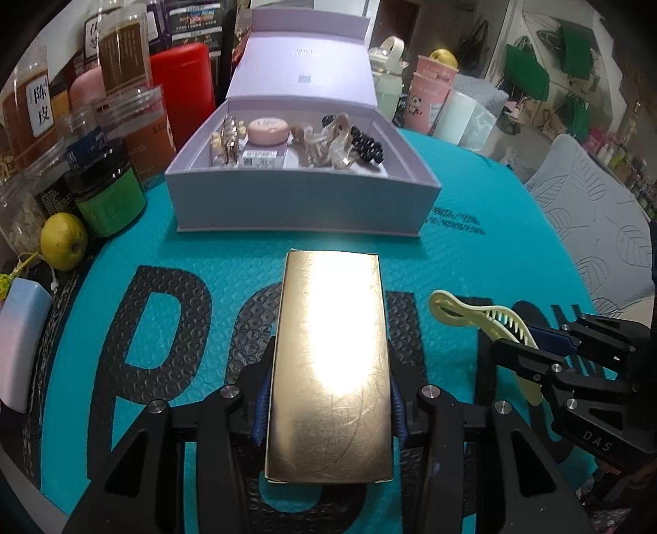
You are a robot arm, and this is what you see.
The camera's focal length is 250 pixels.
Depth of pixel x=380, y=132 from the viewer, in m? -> Approximately 0.30 m
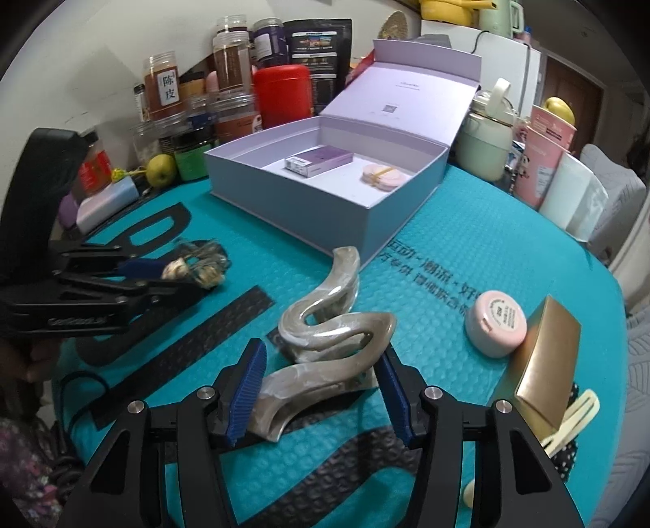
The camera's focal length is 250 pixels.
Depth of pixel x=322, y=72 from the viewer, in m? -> Approximately 0.36 m
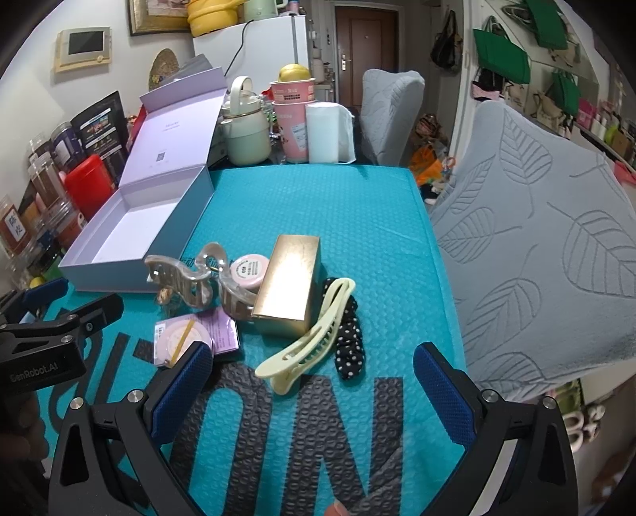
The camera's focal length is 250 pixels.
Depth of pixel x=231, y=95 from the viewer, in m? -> Approximately 0.34 m
